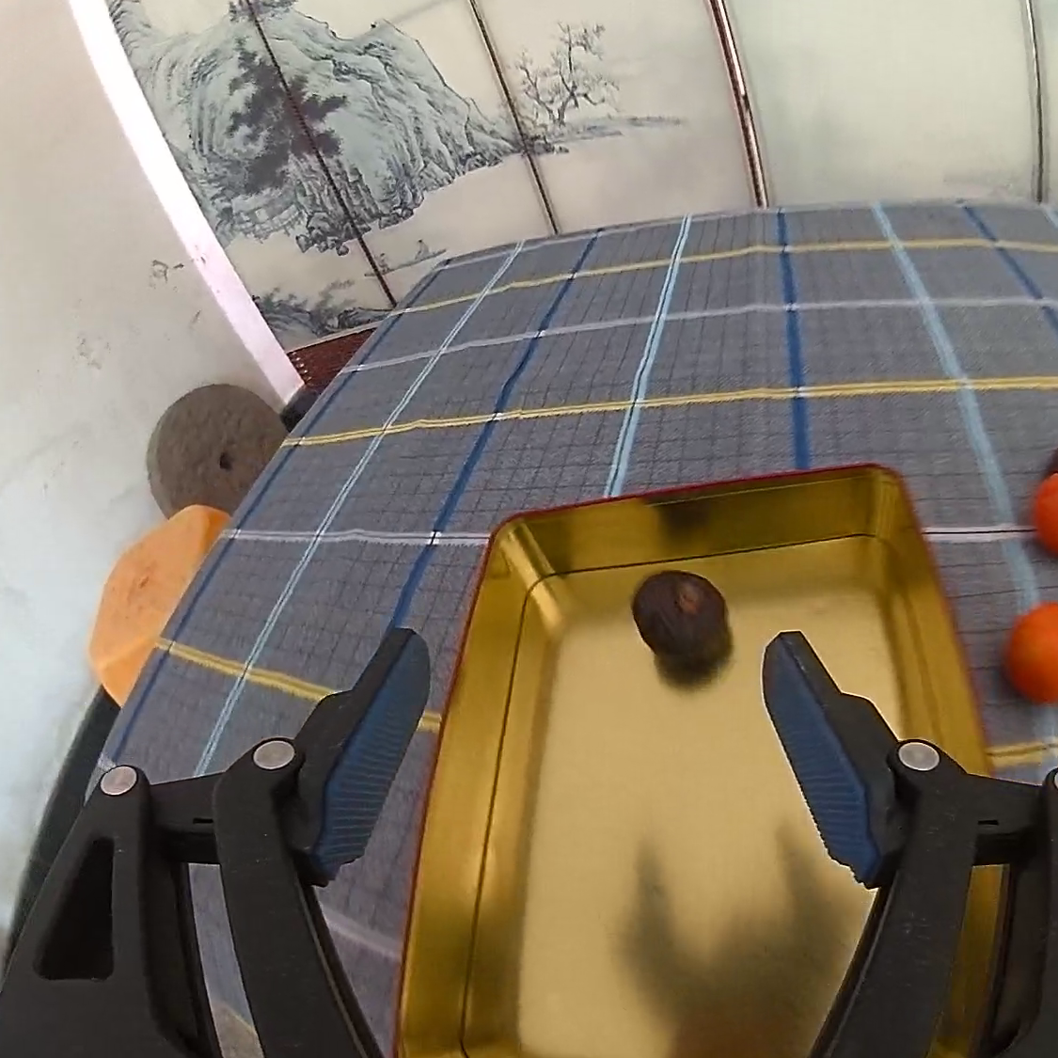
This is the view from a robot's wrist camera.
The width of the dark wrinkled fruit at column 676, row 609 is 36 millimeters.
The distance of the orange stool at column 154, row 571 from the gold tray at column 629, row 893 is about 873 millimeters.
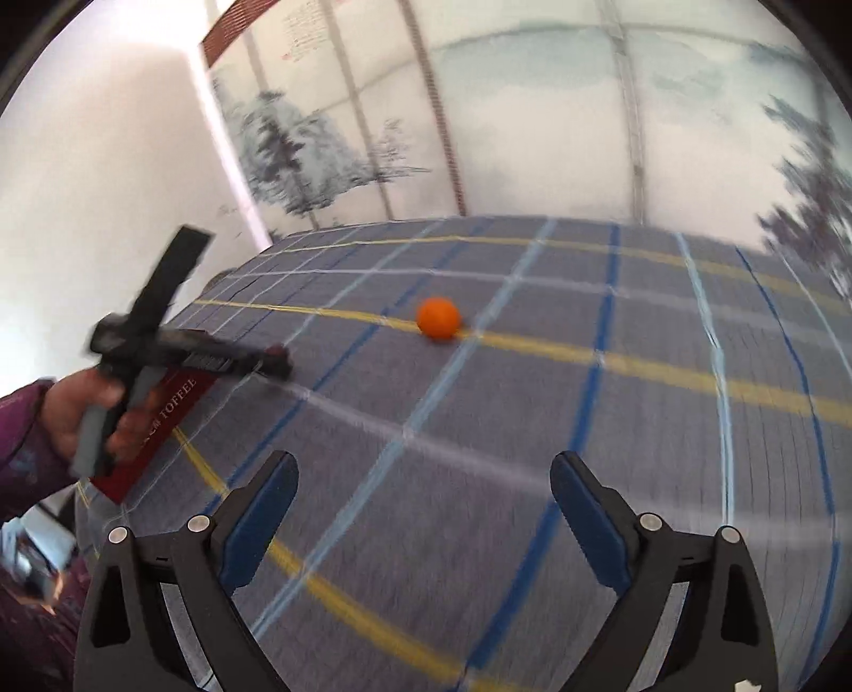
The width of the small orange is 38 millimeters.
